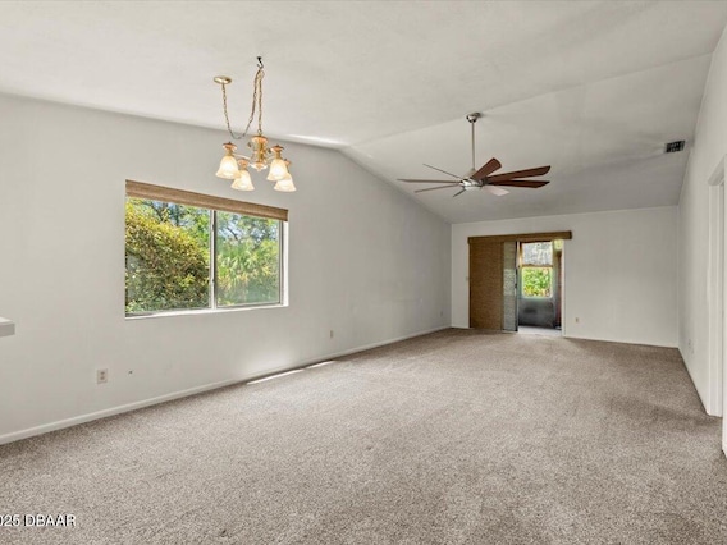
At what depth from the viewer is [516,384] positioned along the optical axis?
430 centimetres

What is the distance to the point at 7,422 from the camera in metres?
3.05

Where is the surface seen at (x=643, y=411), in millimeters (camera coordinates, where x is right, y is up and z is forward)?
(2427, -1204, 3408)

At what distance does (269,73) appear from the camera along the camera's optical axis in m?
3.01

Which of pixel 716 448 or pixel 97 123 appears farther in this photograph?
pixel 97 123

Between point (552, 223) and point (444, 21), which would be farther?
point (552, 223)

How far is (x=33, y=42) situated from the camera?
241cm

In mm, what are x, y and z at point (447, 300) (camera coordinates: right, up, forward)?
(1839, -601, 8761)

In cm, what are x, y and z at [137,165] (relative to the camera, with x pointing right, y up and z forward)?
(-202, 96, 373)

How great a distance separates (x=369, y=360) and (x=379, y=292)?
4.70 feet

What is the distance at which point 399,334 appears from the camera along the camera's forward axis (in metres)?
7.21

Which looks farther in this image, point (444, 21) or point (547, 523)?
point (444, 21)

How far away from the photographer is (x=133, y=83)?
9.85 feet

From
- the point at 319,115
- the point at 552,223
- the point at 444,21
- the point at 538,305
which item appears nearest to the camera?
the point at 444,21

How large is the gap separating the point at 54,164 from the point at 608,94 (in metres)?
4.78

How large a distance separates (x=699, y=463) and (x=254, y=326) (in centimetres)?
412

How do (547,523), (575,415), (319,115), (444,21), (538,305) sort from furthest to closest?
1. (538,305)
2. (319,115)
3. (575,415)
4. (444,21)
5. (547,523)

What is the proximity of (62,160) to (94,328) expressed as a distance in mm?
1358

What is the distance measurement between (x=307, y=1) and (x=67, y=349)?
3.12m

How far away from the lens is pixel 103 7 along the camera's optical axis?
212 cm

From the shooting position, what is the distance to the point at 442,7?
228 cm

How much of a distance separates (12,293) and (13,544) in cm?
185

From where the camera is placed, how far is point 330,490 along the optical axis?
228 cm
